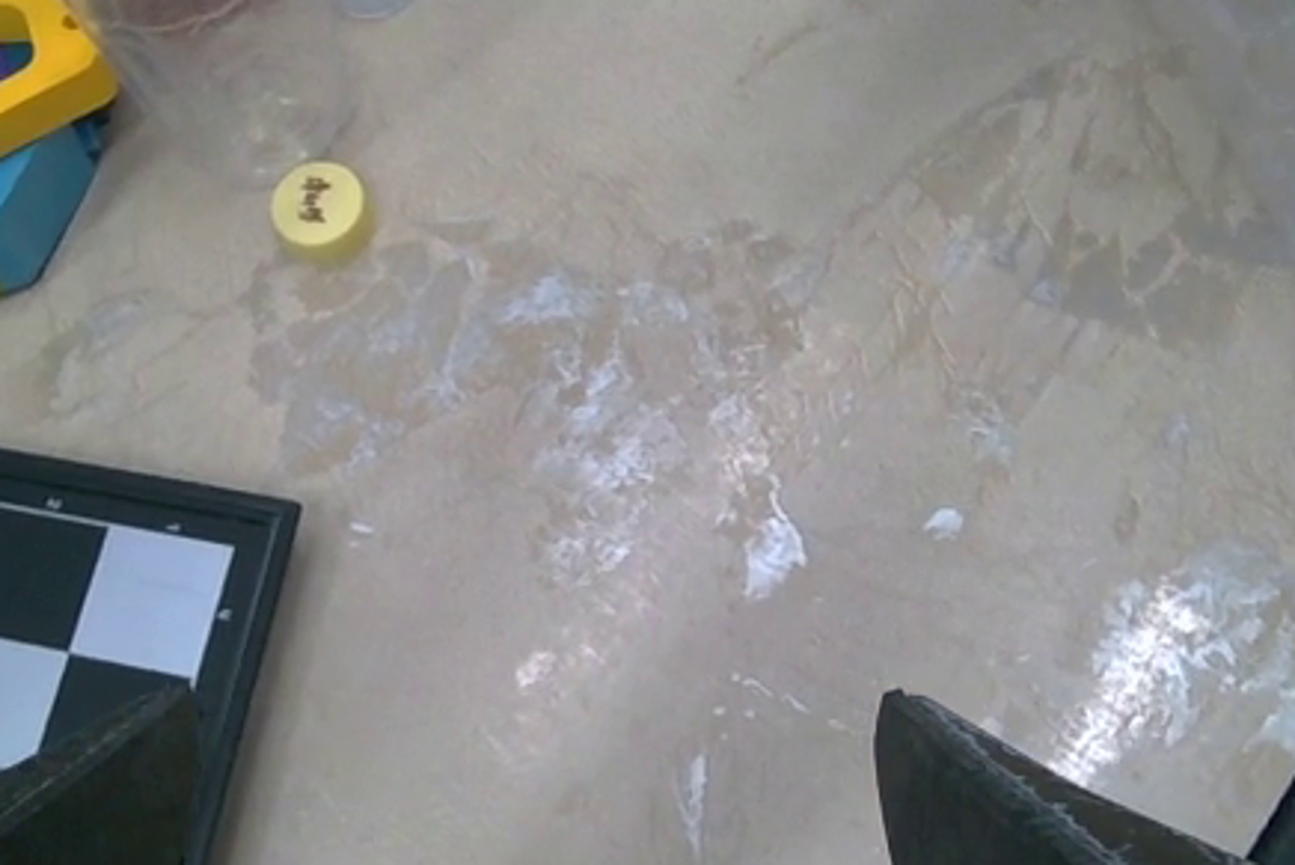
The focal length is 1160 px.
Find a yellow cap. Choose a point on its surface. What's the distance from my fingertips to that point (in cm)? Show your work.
Where the fingertips would meet: at (533, 715), depth: about 14.8 cm
Yellow cap: at (325, 218), depth: about 34.5 cm
Ahead = object depth - fingertip depth = 34.5 - 14.8 = 19.7 cm
Right of the fingertips: about -7.3 cm
Down from the fingertips: about -11.5 cm
Straight-line distance = sqrt(ahead^2 + right^2 + down^2) = sqrt(19.7^2 + (-7.3)^2 + (-11.5)^2) = 24.0 cm
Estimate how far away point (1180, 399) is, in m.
0.321
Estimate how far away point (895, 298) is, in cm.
33.6
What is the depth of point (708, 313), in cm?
33.9
